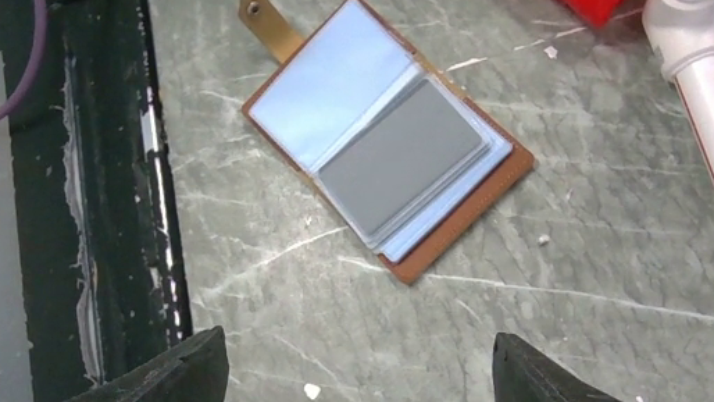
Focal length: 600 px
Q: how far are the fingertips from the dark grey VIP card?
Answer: 8.9 in
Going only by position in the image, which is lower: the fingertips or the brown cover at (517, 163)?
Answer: the fingertips
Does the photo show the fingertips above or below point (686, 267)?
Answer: below
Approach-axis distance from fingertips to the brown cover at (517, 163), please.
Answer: 7.3 in
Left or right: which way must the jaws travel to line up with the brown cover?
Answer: right
